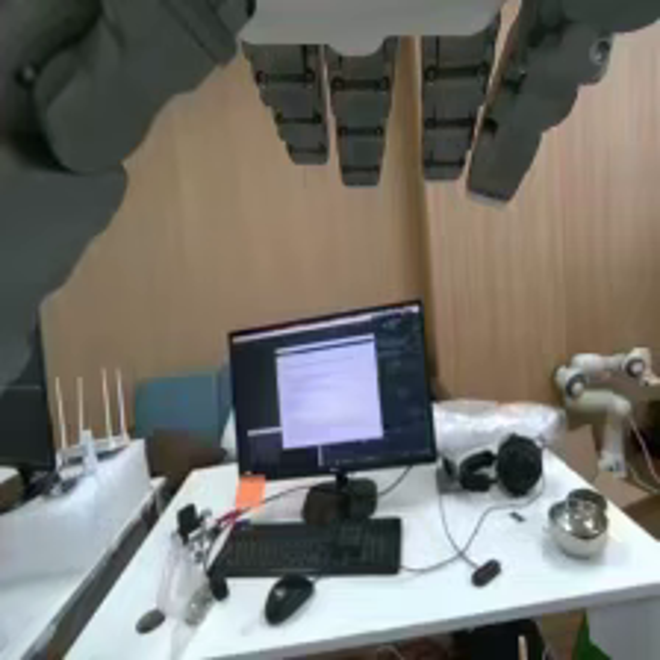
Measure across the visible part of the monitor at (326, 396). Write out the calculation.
Actual span ≈ 53.7 cm
Edges: (233, 405), (427, 387)
Span in pixels = √((427 - 233)² + (405 - 387)²) = 195 px
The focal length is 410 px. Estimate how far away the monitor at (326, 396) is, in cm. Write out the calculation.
Depth = focal length × actual span / span in pixels = 410 × 53.7 / 195 = 112.9 cm
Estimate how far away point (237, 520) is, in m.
1.14
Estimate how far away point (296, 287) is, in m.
2.82
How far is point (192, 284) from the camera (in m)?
2.82
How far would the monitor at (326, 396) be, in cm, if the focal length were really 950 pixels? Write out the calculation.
Depth = focal length × actual span / span in pixels = 950 × 53.7 / 195 = 261.6 cm
